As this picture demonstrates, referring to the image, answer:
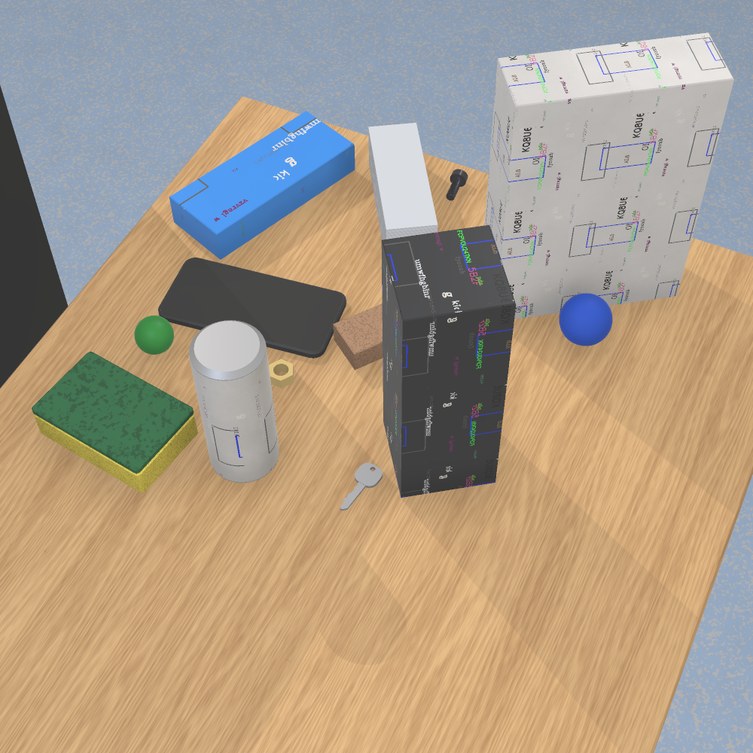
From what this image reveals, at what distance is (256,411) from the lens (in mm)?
891

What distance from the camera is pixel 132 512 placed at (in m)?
0.941

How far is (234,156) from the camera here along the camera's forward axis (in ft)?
3.712

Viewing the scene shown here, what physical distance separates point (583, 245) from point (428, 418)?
221 mm

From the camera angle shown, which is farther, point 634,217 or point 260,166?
point 260,166

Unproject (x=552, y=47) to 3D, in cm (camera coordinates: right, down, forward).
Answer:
(38.2, -71.6, 275.2)

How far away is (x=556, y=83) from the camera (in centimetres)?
88.4

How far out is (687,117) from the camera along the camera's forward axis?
0.907 meters

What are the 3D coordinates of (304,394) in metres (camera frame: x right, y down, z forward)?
(-0.057, 0.015, 1.007)

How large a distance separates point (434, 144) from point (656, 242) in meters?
1.602

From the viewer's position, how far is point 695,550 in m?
0.917

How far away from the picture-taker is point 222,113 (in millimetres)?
2629

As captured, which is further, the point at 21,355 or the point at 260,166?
the point at 21,355

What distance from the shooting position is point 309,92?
2.668 metres

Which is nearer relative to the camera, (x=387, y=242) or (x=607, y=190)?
(x=387, y=242)

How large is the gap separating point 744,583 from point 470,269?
1.299 metres

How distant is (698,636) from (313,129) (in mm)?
1099

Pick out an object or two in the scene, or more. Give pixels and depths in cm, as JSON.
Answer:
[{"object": "block", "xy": [400, 181], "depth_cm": 109.0}, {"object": "ball", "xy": [153, 334], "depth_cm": 101.0}]
